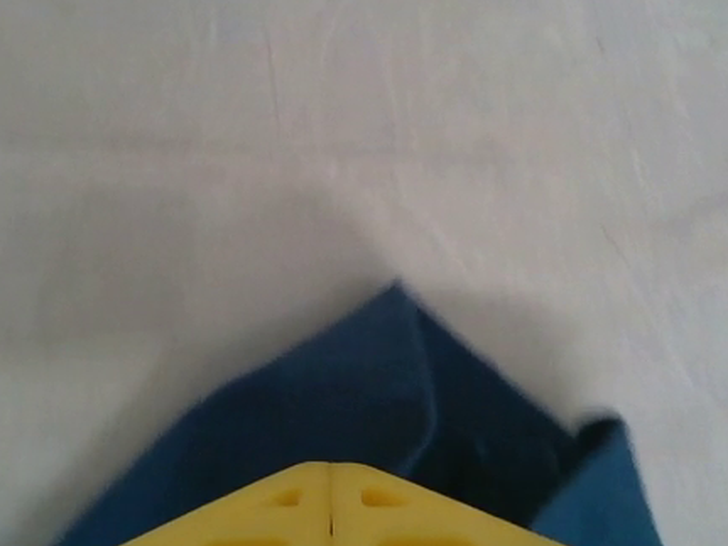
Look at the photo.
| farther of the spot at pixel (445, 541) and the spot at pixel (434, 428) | the spot at pixel (434, 428) |
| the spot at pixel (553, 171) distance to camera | 146 mm |
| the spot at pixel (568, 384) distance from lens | 150 mm |
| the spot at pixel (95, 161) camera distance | 113 mm |
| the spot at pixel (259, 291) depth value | 124 mm |
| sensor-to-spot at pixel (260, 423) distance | 122 mm |
